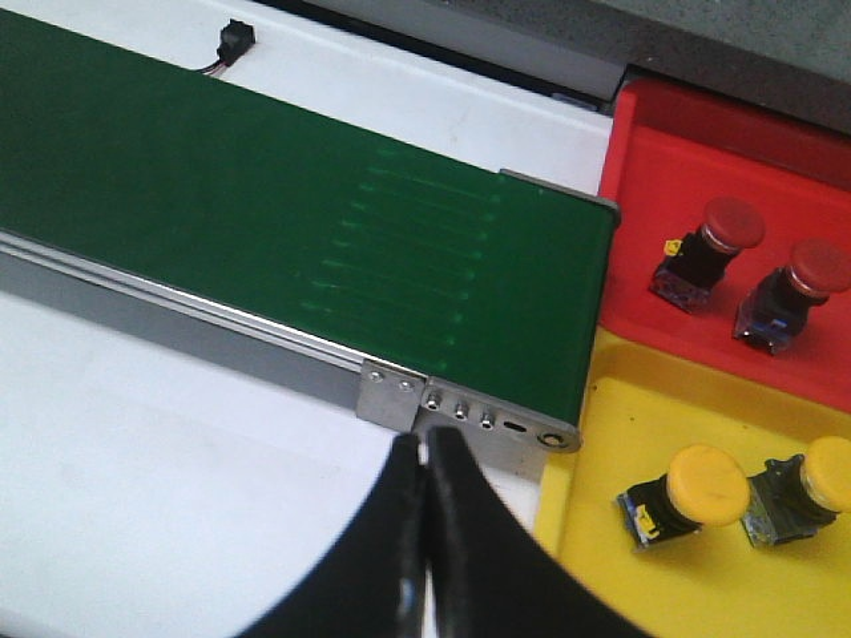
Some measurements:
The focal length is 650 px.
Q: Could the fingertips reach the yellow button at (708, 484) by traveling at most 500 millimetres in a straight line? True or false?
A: True
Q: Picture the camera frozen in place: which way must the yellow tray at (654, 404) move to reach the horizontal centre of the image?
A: left
